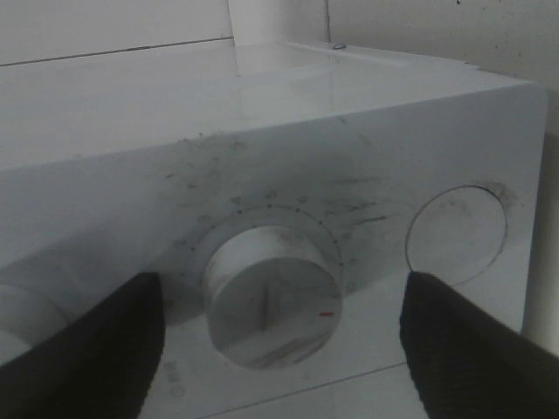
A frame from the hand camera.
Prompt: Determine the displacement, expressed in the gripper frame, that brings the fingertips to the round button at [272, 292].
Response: 0.2 centimetres left, 0.7 centimetres up and 0.5 centimetres back.

